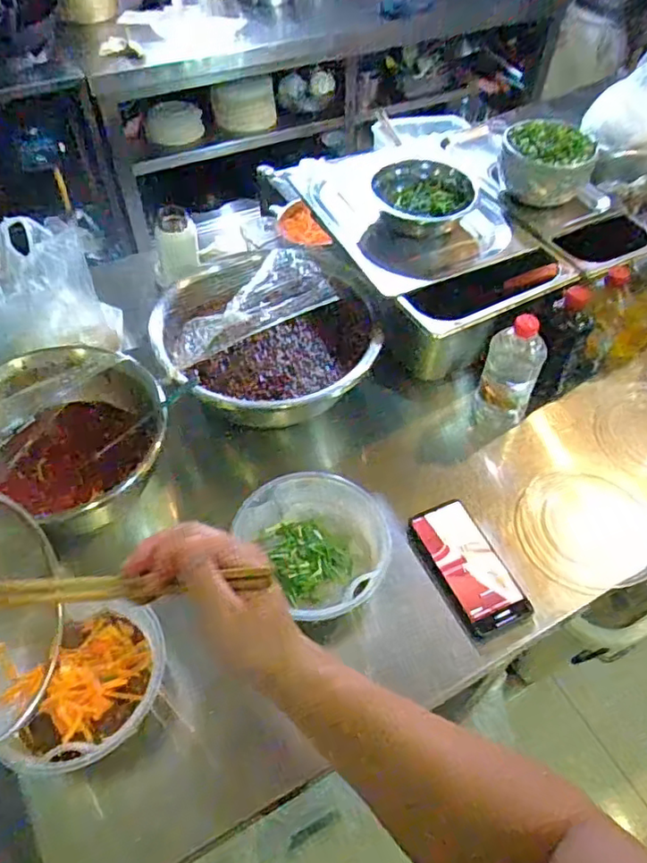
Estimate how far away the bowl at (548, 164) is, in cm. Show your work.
Opposite edges: (499, 162), (596, 162)
True span across the line of sight: about 14.4 cm
Span in pixels = 596 - 499 = 97 px
Focal length: about 610 px
Depth = focal length * true span / span in pixels = 610 * 14.4 / 97 = 90.6 cm
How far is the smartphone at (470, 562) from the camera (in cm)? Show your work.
Opposite edges: (428, 510), (504, 626)
True span across the line of sight: about 15.8 cm
Span in pixels = sqrt((504 - 428)^2 + (626 - 510)^2) = 139 px
Depth = focal length * true span / span in pixels = 610 * 15.8 / 139 = 69.3 cm
